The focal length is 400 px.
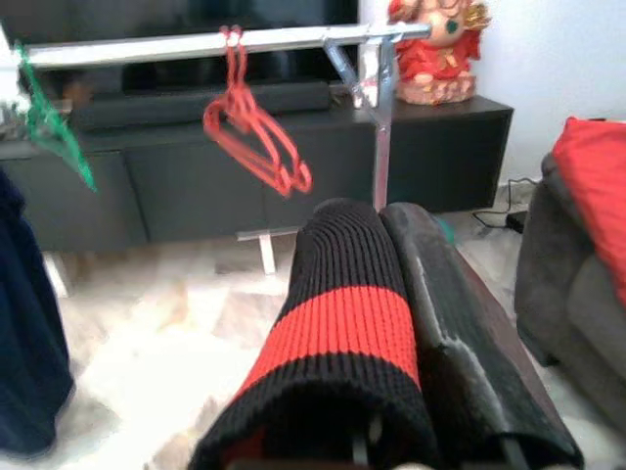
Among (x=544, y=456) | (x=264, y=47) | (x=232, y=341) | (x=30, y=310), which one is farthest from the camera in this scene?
(x=232, y=341)

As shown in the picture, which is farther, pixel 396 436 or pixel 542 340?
pixel 542 340

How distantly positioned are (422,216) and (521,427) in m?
0.044

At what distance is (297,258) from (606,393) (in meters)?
1.008

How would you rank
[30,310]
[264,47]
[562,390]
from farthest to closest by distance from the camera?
[562,390] > [30,310] > [264,47]

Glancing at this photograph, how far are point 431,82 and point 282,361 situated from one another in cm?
134.3

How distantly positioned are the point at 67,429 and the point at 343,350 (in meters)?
1.173

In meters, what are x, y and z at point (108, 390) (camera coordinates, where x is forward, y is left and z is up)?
(1.048, 0.549, -0.426)

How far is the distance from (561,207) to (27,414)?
47.48 inches

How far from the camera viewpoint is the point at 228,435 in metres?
0.061

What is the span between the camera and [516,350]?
78mm

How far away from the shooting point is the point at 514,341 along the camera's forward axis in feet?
0.255

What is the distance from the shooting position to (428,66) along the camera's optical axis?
4.144 ft

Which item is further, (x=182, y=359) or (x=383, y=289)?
(x=182, y=359)

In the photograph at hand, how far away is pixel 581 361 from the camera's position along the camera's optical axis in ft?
2.849

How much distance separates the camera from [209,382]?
1.050m

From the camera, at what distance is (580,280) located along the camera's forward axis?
81.5 cm

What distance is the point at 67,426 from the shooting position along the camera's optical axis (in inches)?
38.06

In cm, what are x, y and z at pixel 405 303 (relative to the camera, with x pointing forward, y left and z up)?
(6.8, -1.6, -1.3)

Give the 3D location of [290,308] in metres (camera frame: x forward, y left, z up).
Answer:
(0.072, 0.004, -0.014)

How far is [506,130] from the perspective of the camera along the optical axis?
3.971 ft

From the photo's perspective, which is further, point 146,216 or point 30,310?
point 146,216

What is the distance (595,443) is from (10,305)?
1.256 meters
